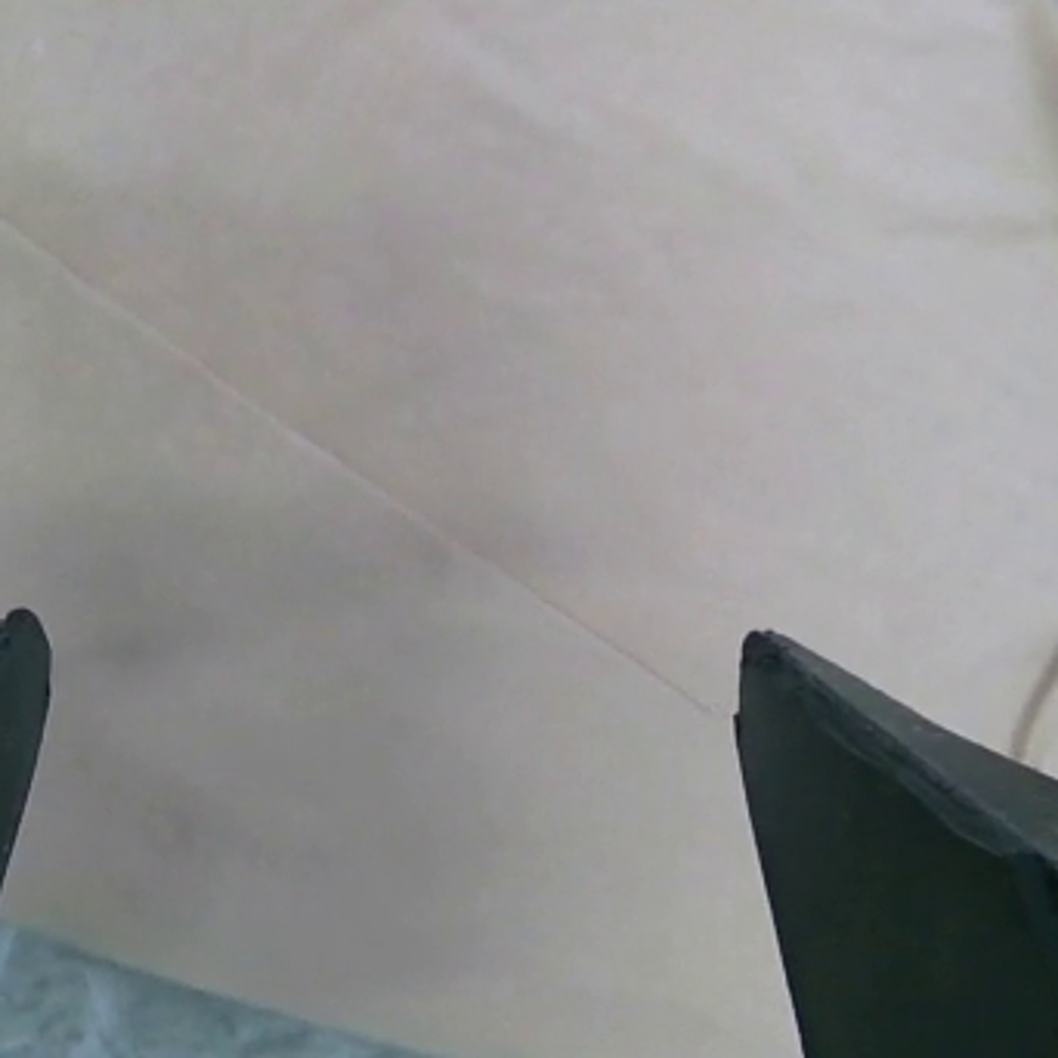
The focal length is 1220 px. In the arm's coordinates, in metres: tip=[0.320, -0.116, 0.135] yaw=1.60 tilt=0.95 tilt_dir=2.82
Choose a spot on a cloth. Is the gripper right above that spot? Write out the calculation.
Cloth: pixel (422, 245)
Going straight down, the gripper lands at: (165, 583)
Error right in the image ≈ 0.057 m
Error up in the image ≈ 0.077 m
Image right, in the arm's axes = (cos(yaw), sin(yaw)) = (cos(1.60), sin(1.60)) = (-0.029, 1.000)
Image up, in the arm's axes = (-sin(yaw), cos(yaw)) = (-1.000, -0.029)
Move = error right × image right + error up × image up = 0.057 × (-0.029, 1.000) + 0.077 × (-1.000, -0.029) = (-0.079, 0.055) m
Target = tip + move = (0.320, -0.116) + (-0.079, 0.055) = (0.241, -0.061) m
Length of the move = √((-0.079)² + 0.055²) = 0.096 m
Lined up (within 0.02 m)? 0.096 ≥ 0.02, so no
